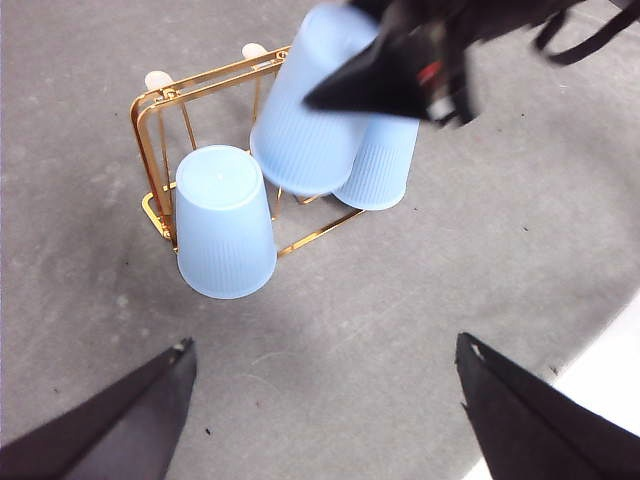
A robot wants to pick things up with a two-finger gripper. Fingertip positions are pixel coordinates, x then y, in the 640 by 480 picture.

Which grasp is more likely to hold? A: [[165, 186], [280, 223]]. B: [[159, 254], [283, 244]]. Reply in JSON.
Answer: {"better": "A", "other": "slips"}

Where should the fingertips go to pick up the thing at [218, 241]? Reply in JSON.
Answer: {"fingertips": [[160, 214], [280, 211]]}

